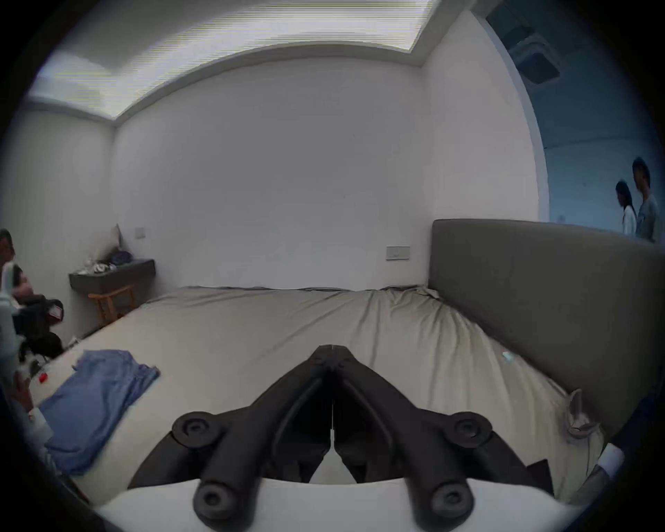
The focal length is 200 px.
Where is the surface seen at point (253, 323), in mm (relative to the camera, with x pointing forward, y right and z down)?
(857, -373, 269)

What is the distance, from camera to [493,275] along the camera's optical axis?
26.47 inches

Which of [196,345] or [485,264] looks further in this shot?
[485,264]

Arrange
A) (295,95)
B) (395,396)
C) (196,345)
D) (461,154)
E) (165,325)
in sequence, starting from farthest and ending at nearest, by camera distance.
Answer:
(295,95), (461,154), (165,325), (196,345), (395,396)

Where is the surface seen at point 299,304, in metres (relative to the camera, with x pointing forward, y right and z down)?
(1.095, -0.188, 0.218)

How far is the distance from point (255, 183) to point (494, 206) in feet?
4.687

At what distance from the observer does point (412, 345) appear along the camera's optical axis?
0.683 m

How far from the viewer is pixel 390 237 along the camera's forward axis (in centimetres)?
129.4

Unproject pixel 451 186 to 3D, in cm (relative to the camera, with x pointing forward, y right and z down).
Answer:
(112.1, 81.1, -54.4)

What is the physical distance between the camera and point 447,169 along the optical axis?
3.645 ft

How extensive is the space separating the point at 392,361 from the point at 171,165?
6.469ft

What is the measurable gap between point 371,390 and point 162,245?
1.869 metres

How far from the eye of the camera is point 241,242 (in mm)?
1274

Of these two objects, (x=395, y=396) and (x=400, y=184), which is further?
(x=400, y=184)

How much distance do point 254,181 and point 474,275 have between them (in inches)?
56.21

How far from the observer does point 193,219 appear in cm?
122.0

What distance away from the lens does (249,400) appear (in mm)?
422

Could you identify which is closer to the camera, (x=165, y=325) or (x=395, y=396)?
(x=395, y=396)

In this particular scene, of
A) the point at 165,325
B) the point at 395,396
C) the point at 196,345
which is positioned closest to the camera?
the point at 395,396

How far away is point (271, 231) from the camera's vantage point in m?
1.265

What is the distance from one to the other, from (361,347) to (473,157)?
46.01 inches

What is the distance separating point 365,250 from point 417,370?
885mm

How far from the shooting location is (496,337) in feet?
2.020
